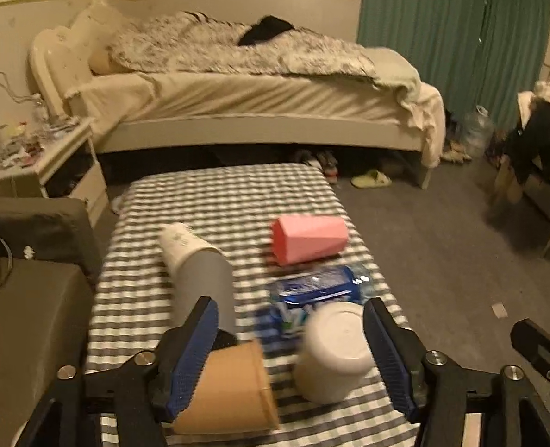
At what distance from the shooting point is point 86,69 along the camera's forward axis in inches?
46.72

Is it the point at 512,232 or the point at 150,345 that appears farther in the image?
the point at 512,232

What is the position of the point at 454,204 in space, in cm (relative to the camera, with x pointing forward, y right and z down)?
(146.7, 107.2, -11.7)

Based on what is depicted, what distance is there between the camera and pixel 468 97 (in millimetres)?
2631

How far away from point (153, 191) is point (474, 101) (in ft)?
12.02

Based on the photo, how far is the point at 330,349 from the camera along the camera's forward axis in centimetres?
19.7

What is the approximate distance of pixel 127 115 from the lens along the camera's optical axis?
1.15 meters

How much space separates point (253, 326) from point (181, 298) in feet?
0.31

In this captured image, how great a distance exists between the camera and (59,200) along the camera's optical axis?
61.1 centimetres

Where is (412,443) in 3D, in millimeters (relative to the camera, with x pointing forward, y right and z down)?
(203, 139, 226)

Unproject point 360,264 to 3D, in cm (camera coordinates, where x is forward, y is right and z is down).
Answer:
(39.7, 12.4, 5.9)

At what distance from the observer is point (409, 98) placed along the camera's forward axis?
118.2cm

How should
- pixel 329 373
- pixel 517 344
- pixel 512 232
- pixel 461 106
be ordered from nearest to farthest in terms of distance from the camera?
pixel 517 344, pixel 329 373, pixel 512 232, pixel 461 106

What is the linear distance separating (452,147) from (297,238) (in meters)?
2.24

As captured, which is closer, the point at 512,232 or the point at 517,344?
the point at 517,344

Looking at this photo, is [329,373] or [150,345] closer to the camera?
[329,373]

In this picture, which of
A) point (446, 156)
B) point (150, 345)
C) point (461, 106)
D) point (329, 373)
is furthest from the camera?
point (461, 106)

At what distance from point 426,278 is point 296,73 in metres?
1.04

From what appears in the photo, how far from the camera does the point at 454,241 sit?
1.21 meters

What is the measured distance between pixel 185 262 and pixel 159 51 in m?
1.45

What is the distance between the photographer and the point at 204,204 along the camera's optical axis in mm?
489

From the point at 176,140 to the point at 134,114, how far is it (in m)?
0.25

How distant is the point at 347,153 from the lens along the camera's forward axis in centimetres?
168.6
